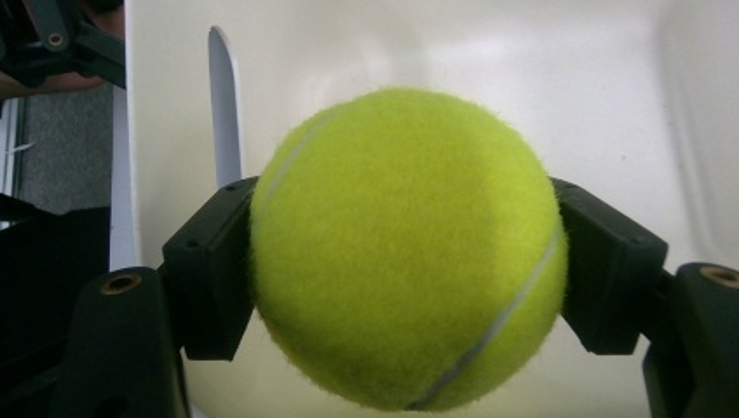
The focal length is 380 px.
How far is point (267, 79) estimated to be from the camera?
189mm

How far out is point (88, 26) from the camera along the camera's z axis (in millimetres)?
147

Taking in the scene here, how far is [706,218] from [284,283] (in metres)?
0.245

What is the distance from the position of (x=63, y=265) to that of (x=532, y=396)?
17.01 inches

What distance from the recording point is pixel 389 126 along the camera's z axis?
2.93 inches

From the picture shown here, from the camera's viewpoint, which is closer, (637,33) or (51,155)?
(637,33)

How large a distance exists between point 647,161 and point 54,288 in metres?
0.502

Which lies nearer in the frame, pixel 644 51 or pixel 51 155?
pixel 644 51

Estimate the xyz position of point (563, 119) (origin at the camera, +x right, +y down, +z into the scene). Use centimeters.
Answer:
(11.4, -5.2, 22.1)

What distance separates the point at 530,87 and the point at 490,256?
192 mm

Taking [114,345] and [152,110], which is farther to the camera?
[152,110]

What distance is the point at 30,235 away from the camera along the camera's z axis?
0.395 meters

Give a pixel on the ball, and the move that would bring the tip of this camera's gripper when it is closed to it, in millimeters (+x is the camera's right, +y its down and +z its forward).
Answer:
(405, 249), offset (-2, 1, -46)

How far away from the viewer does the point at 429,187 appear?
0.226ft

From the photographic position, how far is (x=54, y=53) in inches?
5.71

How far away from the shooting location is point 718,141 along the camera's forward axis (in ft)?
0.676

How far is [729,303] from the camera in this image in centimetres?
6.0

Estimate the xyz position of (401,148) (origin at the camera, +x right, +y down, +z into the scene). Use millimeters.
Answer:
(6, -11, 71)
